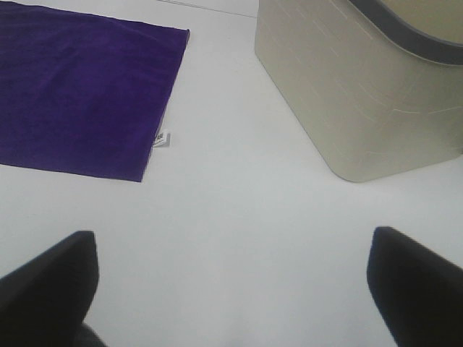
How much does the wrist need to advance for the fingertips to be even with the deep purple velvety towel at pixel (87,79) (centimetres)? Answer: Close to 38.8 centimetres.
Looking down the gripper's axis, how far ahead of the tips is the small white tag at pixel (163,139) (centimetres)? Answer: Approximately 31.6 centimetres.
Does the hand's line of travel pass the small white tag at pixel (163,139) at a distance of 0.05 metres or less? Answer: No
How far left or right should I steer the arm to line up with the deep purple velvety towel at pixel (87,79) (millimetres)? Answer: That's 181 millimetres to the left.
